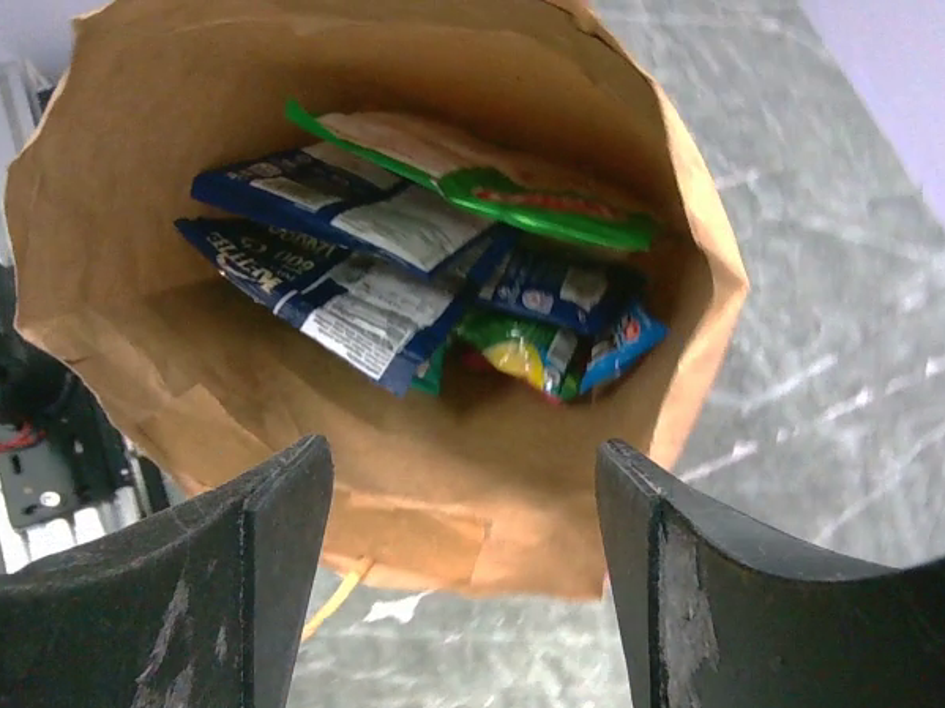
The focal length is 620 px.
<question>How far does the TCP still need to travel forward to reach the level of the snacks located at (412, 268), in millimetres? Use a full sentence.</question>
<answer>The axial distance from the jaws to the snacks located at (412, 268) is 164 millimetres.</answer>
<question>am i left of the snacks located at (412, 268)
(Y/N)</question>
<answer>N</answer>
